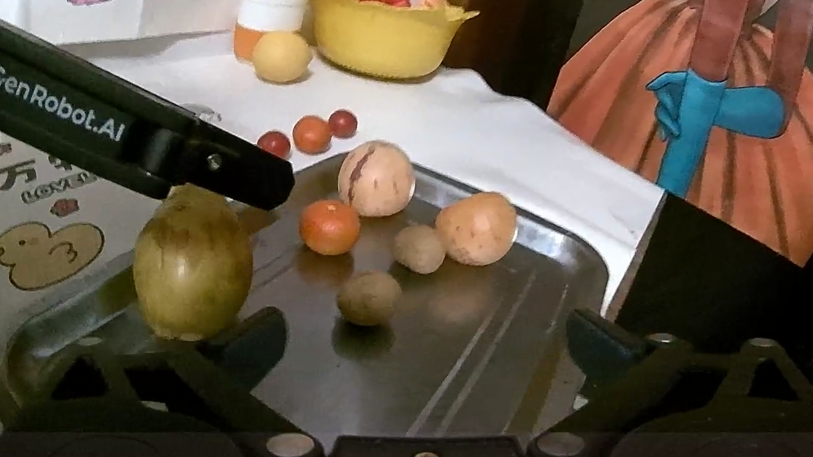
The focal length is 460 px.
Comparing the striped pale melon and the tangerine, the physically smaller object is the tangerine.
Sliding the orange-tan fruit located at <476, 227> over to the metal tray located at <483, 331> would move it in the image in this vertical direction: down.
If the tangerine were picked up and set down at the orange-tan fruit located at <476, 227>, it would have traveled across the image to the right.
Which way the tangerine moves to reach the metal tray located at <483, 331>, left or right in the image: right.
As the camera sees it, getting the striped pale melon located at <375, 177> to the metal tray located at <483, 331> takes a move of 0.059 m to the right, 0.080 m down and 0.051 m back.
For the metal tray located at <483, 331> versus the tangerine in the camera frame, the vertical direction is down.
